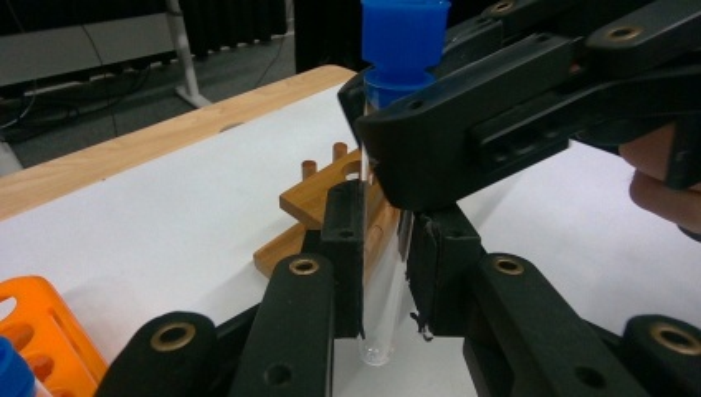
By what amount is the point at (185,17) deeper than the point at (240,136)? (in m) Leave out the unit. 1.58
The point at (124,52) or the point at (662,220), which one's closer? point at (662,220)
Tell me the distance from the camera to the point at (131,235). (in m) Leave out the unit. 0.27
Please tell me the depth of the point at (309,45) as seen from the camera. (in m) Leave out the unit. 1.38
How far is it from the point at (662,220) over to the point at (240,136)? (in m) Leave out the unit. 0.41
Please report the distance between the lens and the point at (25,111). (in m) Leave out the unit. 1.51
